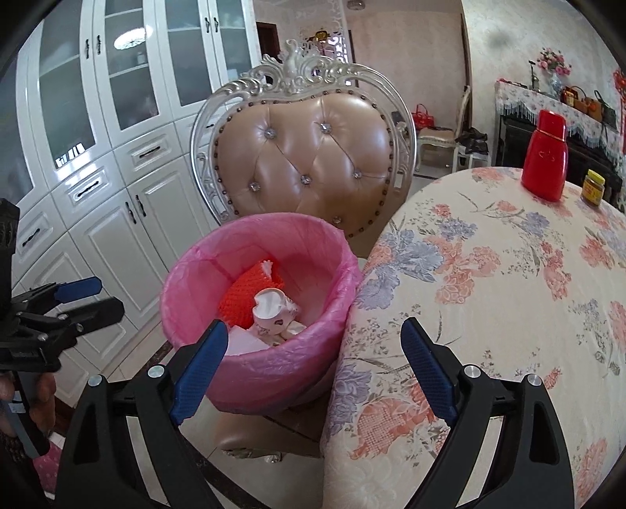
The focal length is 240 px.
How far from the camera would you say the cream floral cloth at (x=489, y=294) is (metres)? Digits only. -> 0.234
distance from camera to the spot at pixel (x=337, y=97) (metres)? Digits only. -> 0.462
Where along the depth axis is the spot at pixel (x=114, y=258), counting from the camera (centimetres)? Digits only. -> 91.6
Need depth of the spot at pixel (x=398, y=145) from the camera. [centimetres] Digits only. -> 49.7
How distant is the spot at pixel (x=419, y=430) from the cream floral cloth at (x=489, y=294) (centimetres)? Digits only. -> 18.3
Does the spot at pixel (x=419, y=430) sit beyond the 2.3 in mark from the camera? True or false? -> True
